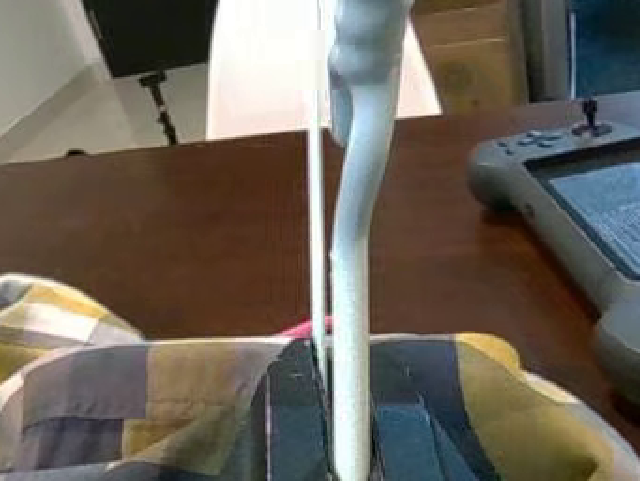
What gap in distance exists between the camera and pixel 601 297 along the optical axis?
321mm

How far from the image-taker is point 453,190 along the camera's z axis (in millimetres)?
475

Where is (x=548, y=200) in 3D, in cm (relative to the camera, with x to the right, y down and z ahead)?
(11.0, -2.0, 37.9)

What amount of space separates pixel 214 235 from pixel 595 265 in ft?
0.852

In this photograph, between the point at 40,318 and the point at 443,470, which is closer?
the point at 443,470

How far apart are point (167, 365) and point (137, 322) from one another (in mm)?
162

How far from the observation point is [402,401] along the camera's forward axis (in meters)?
0.086

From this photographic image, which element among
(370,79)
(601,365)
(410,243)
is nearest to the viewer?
(370,79)

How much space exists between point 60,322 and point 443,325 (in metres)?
0.181

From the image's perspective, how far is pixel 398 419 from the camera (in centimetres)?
8.3

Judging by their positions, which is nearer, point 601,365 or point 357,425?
point 357,425

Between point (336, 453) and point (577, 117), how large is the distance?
1.551ft

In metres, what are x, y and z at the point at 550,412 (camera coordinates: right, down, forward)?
(0.054, 0.040, 0.181)

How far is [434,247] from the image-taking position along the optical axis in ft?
1.410

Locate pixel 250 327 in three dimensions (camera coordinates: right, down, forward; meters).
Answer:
(-0.039, 0.047, 0.409)

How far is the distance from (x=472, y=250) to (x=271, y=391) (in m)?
0.341

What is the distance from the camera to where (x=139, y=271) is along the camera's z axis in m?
0.497

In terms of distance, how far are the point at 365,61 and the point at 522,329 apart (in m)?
0.298

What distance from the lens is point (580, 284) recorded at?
34.4 centimetres

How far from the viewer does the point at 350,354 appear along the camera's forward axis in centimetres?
8.2

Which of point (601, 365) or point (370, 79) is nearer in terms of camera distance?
point (370, 79)

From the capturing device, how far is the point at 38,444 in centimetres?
27.2

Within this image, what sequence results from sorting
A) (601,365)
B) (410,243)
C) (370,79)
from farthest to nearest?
(410,243) > (601,365) > (370,79)
